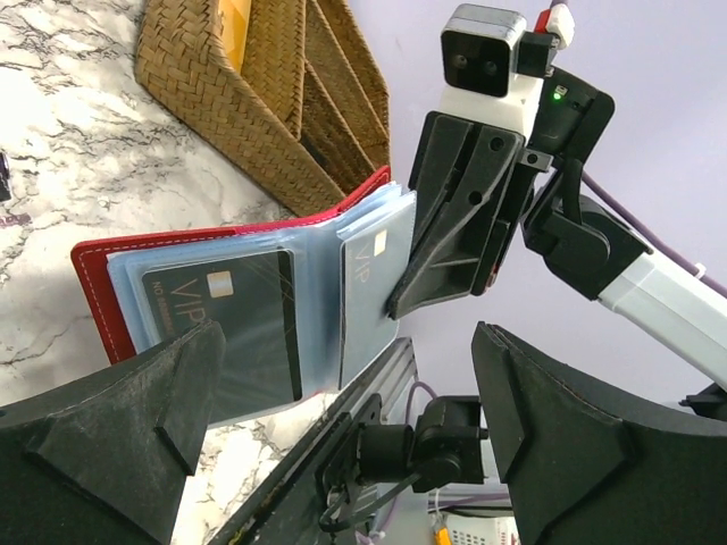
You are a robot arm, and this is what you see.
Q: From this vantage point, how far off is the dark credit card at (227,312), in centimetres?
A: 17.1
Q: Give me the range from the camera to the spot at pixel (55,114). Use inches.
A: 8.5
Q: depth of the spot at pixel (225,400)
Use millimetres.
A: 190
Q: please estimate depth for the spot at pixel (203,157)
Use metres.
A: 0.323
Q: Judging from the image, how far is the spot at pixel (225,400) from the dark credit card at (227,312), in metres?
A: 0.044
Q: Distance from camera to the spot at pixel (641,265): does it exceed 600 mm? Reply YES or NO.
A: NO.
